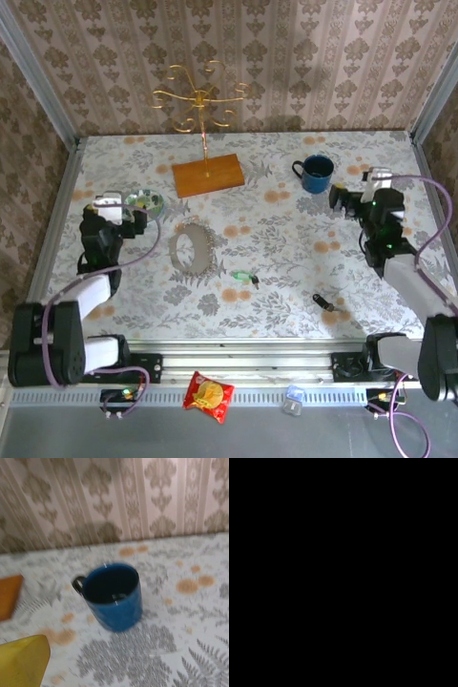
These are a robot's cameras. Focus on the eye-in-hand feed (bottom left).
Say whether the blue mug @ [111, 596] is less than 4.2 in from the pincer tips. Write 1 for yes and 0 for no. 0
